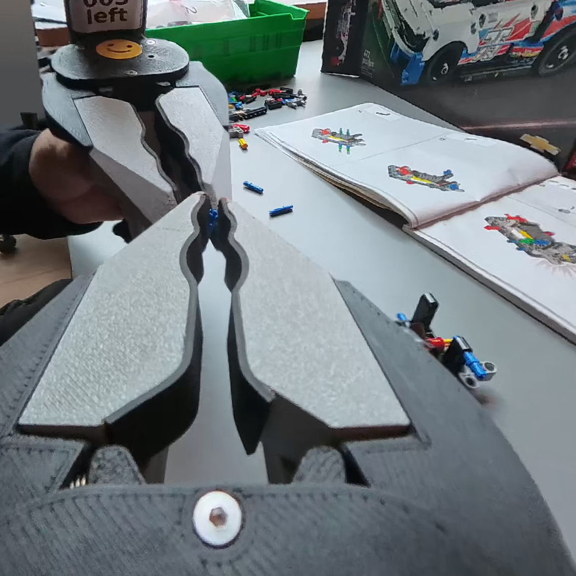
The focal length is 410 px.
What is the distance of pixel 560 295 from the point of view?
317 mm

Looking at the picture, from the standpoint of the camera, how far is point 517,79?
0.460m

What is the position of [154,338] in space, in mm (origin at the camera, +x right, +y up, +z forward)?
(-27, -9, 78)

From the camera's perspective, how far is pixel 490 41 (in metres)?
0.471

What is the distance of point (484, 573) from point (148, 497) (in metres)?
0.039

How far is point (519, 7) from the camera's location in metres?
0.433

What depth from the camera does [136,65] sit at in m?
0.192

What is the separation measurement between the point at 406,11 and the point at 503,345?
50.3 cm

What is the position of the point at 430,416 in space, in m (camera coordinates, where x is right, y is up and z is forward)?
(0.021, -0.020, 0.075)

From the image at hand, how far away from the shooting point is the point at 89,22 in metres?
0.192

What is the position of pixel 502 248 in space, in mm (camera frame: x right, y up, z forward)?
(160, 35, 353)

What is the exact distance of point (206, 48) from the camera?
58.3 cm

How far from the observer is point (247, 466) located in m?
0.216

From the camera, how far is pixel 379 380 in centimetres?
7.9
